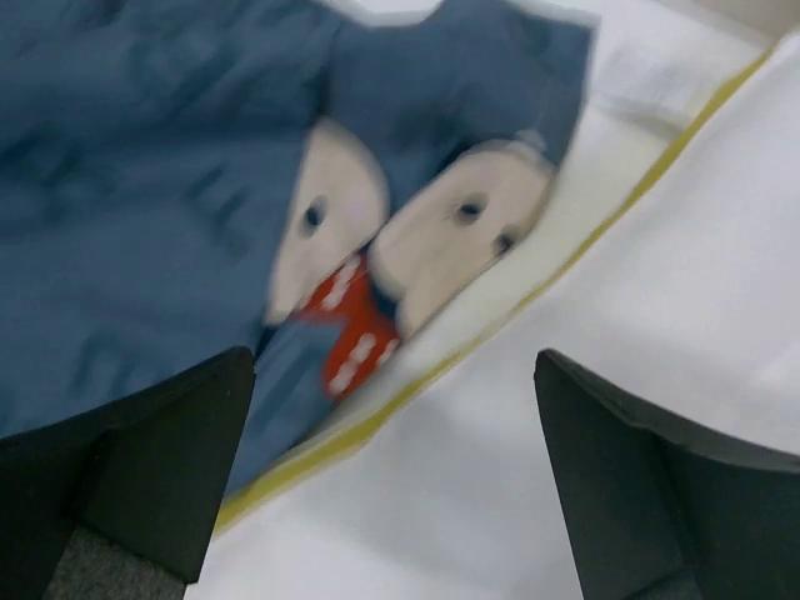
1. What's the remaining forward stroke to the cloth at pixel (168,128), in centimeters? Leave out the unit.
18.5
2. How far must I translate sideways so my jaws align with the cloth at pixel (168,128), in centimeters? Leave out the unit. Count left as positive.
14.2
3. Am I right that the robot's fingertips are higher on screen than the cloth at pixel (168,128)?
no
